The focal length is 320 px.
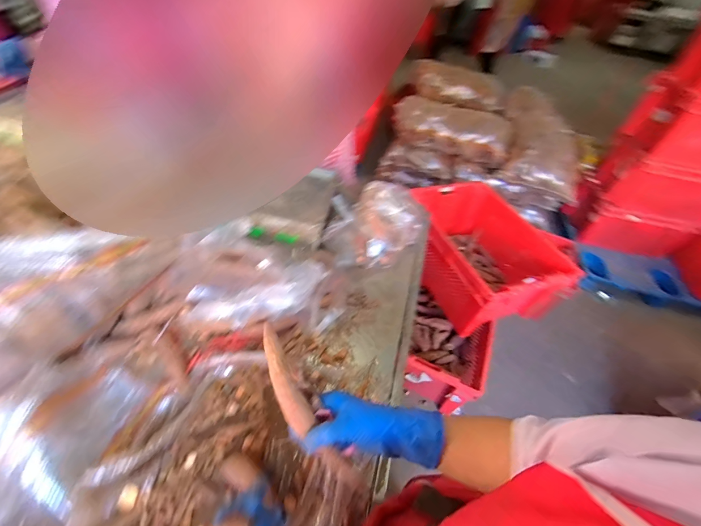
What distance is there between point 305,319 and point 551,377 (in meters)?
1.69

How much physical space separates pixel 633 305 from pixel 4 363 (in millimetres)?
2691

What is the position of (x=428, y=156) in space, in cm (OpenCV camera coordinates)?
(48.5, -66.7, 197.2)

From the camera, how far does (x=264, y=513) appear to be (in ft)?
1.04

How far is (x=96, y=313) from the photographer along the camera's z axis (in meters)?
0.53

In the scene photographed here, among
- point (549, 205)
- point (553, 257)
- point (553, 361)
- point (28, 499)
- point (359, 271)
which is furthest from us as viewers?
point (549, 205)

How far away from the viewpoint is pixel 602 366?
5.781 feet

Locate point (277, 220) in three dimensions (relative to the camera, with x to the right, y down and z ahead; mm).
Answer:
(-184, -107, 789)

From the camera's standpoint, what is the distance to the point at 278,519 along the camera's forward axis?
1.062 feet

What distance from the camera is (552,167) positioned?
6.261ft

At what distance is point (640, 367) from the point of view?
69.35 inches

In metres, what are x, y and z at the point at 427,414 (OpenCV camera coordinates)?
(0.090, 0.178, 0.371)

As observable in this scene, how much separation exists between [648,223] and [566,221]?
42.7 centimetres

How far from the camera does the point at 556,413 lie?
1.70 metres

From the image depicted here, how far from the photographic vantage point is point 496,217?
1.43 metres

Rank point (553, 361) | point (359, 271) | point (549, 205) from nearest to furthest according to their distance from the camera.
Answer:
point (359, 271) → point (553, 361) → point (549, 205)

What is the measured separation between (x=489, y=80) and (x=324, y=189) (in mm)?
2255

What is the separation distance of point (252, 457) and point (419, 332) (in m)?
1.11

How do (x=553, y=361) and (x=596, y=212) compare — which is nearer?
(x=553, y=361)

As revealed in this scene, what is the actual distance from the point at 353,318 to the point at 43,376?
0.50 metres

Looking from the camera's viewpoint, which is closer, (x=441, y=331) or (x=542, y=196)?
(x=441, y=331)

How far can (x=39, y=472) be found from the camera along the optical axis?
0.39 metres

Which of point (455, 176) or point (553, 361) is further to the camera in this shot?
point (455, 176)
